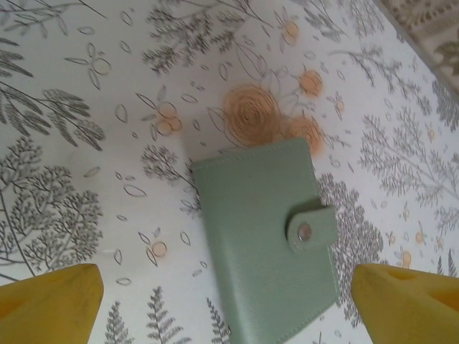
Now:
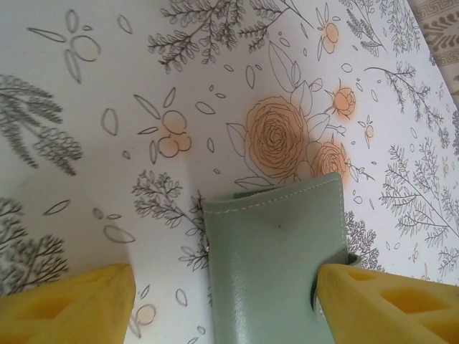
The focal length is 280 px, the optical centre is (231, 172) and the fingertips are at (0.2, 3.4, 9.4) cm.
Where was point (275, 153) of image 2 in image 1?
[251, 128]
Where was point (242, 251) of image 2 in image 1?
[221, 195]
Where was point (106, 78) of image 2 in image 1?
[116, 84]
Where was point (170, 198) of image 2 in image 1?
[169, 165]
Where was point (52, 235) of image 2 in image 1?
[90, 190]
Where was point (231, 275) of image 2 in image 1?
[215, 214]
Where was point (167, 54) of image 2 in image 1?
[156, 63]
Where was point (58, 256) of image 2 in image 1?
[95, 205]
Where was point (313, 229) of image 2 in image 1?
[281, 180]
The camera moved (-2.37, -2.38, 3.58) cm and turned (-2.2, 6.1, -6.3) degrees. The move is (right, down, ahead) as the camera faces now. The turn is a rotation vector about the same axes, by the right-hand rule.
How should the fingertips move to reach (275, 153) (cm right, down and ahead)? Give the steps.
In image 1: (251, 128)
Lens distortion: small
Without the rotation = (251, 128) rotated by (2.2, -6.1, 6.3) degrees = (227, 118)
Parallax in x = 227 - 275 = -48 px
Pixels from centre = 227 - 231 = -4 px
Depth = (focal length × move right - pixels from centre × move ahead) / parallax = (280 × (-2.37) - (-4) × 3.58) / (-48) = (-663.6 - (-14.32)) / (-48) = -649.28 / (-48) = 13.5 cm
Right of the camera = (x - centre x) × depth / focal length = (275 - 231) × 13.5 / 280 = 2.1 cm
Down from the camera = (y - centre y) × depth / focal length = (153 - 172) × 13.5 / 280 = -0.9 cm
From the fingertips = (right, down, depth) - fingertips = (2.1, -0.9, 13.5) - (0.2, 3.4, 9.4) = (1.9, -4.3, 4.1) cm
Between the fingers? no
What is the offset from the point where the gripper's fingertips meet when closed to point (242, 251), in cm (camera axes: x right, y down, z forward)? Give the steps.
In image 1: (221, 195)
Lens distortion: small
Without the rotation = (221, 195) rotated by (2.2, -6.1, 6.3) degrees = (189, 181)
Parallax in y = 181 - 251 = -70 px
Pixels from centre = 181 - 172 = 9 px
Depth = (focal length × move down - pixels from centre × move ahead) / parallax = (280 × (-2.38) - 9 × 3.58) / (-70) = (-666.4 - 32.22) / (-70) = -698.62 / (-70) = 10.0 cm
Right of the camera = (x - centre x) × depth / focal length = (242 - 231) × 10.0 / 280 = 0.4 cm
Down from the camera = (y - centre y) × depth / focal length = (251 - 172) × 10.0 / 280 = 2.8 cm
From the fingertips = (right, down, depth) - fingertips = (0.4, 2.8, 10.0) - (0.2, 3.4, 9.4) = (0.2, -0.6, 0.6) cm
Between the fingers? maybe
